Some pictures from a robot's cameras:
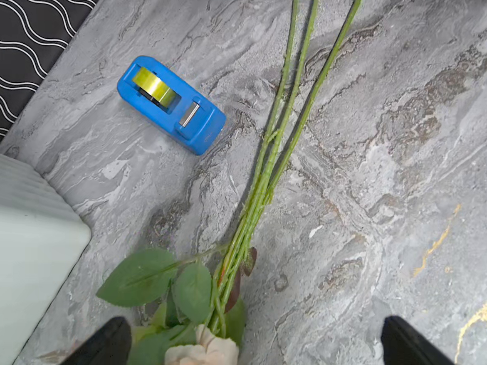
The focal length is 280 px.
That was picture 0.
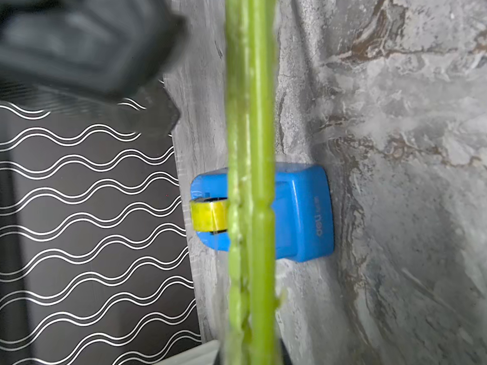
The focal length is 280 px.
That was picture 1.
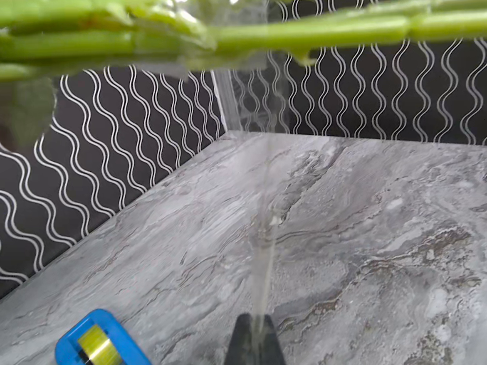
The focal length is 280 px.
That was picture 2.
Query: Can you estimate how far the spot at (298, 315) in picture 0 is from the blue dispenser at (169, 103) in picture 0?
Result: around 8.6 inches
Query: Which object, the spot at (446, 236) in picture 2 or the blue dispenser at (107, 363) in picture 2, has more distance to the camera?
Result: the spot at (446, 236) in picture 2
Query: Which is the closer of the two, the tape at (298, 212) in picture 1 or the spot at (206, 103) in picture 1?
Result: the tape at (298, 212) in picture 1
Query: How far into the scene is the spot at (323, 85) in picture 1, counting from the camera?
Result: around 5.9 inches
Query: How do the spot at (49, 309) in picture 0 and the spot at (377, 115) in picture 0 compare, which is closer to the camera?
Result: the spot at (377, 115) in picture 0
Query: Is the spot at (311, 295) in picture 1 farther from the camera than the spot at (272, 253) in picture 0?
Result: no
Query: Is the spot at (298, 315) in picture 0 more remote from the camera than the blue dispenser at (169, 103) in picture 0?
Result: no
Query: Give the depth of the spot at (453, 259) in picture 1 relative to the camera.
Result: around 4.3 inches
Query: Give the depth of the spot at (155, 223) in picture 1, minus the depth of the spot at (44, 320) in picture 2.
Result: 3.4 inches
